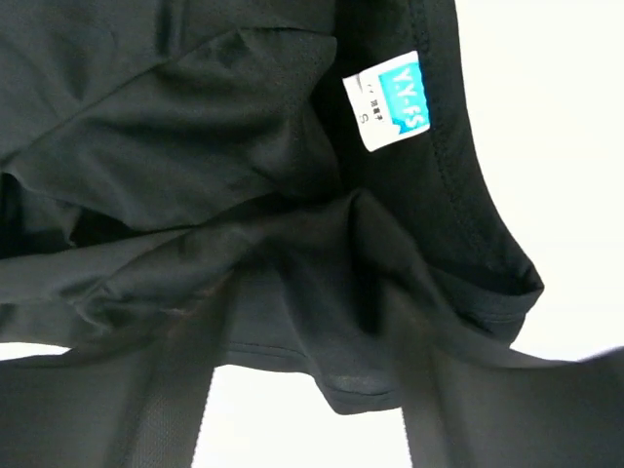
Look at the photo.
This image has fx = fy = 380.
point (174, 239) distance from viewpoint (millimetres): 168
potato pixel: not visible
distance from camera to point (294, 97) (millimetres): 126
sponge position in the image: sponge not visible
